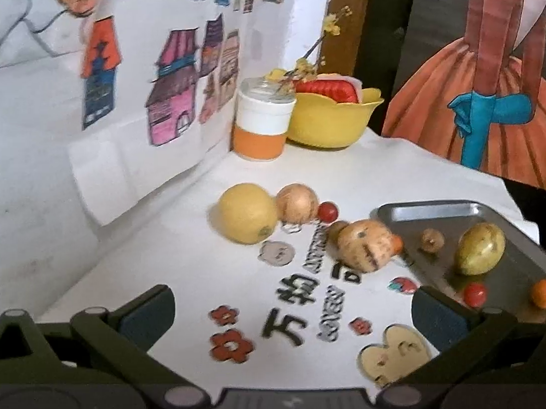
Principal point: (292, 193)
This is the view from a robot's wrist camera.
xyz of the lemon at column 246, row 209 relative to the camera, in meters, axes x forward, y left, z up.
(0.335, 0.042, -0.010)
